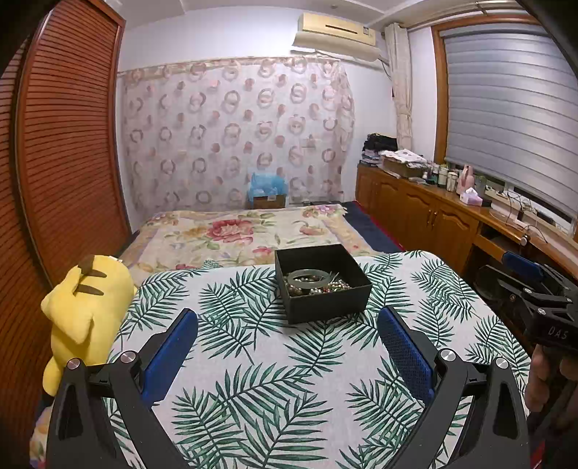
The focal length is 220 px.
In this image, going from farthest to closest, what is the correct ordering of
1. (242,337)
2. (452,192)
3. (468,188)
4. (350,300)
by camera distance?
(452,192) → (468,188) → (350,300) → (242,337)

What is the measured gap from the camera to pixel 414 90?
1658mm

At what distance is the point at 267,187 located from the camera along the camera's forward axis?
210.4 cm

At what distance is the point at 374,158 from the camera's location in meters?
2.050

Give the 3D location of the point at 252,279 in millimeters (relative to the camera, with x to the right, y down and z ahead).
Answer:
(-67, 83, 406)

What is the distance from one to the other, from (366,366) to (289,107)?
2169 millimetres

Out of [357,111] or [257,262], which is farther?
[357,111]

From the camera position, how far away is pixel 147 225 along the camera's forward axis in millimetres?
1198

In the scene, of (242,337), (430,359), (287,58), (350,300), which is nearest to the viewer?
(430,359)

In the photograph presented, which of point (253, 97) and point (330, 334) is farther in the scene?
point (253, 97)

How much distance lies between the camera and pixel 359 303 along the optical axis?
32.0cm

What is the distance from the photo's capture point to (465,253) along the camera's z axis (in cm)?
107.8

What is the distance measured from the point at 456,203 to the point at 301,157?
4.864ft

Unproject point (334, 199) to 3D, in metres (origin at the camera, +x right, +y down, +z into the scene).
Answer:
(0.490, -0.372, 2.349)

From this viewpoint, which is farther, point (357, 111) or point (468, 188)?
point (357, 111)

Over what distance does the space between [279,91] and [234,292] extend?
2051 millimetres

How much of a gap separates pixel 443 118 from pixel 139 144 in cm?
280.9

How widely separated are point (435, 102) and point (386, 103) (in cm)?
67.1

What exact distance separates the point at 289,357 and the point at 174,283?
26.2 cm

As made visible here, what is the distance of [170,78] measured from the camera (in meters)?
1.489

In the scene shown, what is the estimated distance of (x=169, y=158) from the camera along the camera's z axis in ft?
5.966

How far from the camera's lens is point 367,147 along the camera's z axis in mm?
2143

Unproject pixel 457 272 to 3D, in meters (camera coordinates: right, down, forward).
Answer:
(1.096, 0.229, 1.139)
